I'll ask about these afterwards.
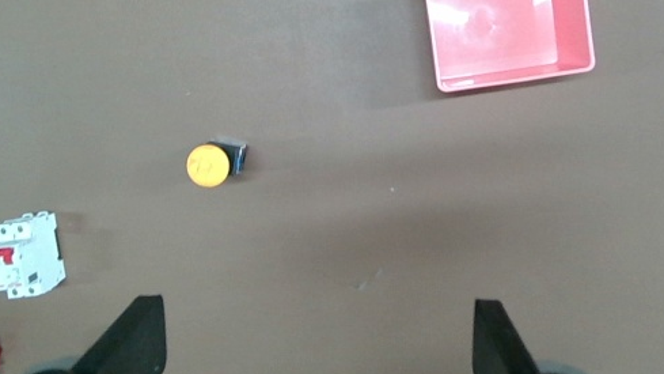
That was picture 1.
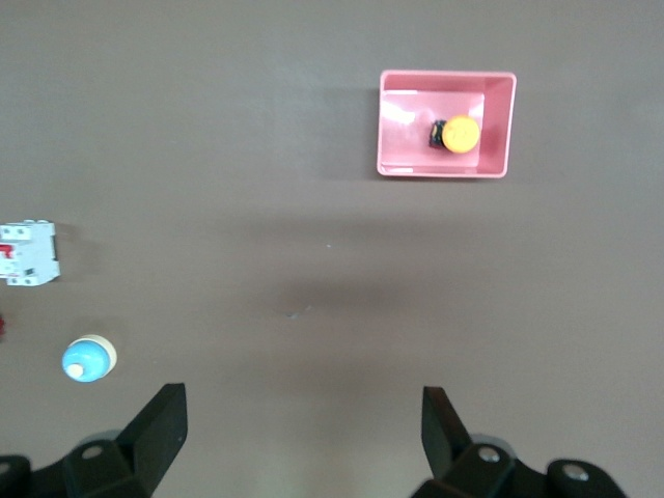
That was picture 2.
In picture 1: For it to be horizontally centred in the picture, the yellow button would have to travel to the right.
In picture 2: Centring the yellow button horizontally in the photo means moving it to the left.
